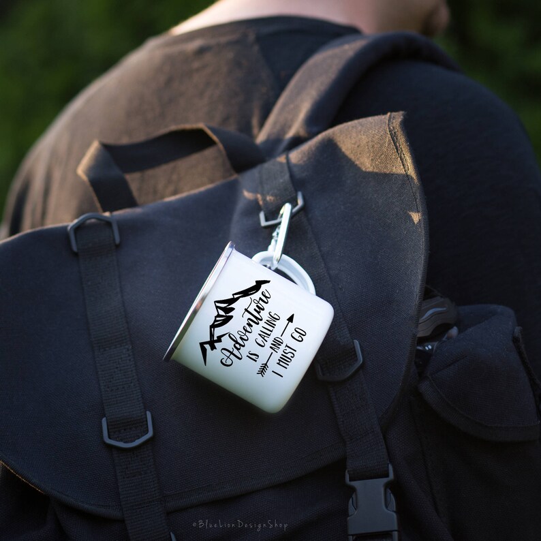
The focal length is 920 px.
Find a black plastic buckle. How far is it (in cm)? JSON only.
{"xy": [92, 217], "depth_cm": 62.7}
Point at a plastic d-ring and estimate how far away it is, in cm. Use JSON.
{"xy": [131, 443], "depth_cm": 56.7}
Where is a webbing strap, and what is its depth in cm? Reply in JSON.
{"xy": [157, 154], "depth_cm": 70.4}
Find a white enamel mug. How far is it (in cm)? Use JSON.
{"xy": [252, 331], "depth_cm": 55.0}
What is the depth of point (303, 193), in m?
0.625
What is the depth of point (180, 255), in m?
0.625
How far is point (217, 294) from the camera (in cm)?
54.6
